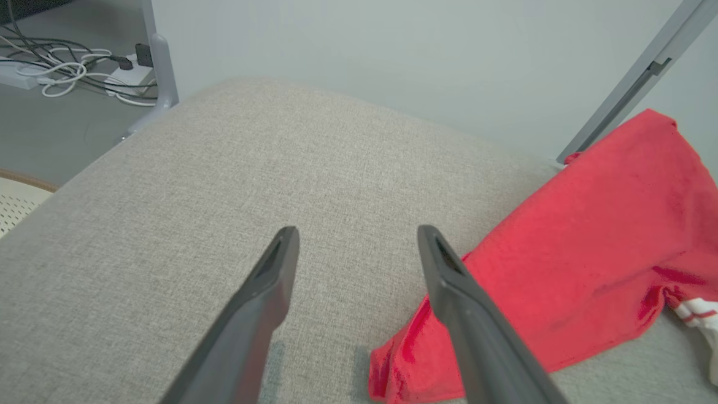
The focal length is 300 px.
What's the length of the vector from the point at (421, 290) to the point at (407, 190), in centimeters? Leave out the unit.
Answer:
9.9
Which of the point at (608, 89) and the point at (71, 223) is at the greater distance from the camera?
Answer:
point at (608, 89)
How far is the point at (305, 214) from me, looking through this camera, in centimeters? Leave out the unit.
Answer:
23.0
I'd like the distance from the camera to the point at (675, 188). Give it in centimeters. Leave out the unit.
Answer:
23.6
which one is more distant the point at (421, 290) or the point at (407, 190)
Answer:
point at (407, 190)
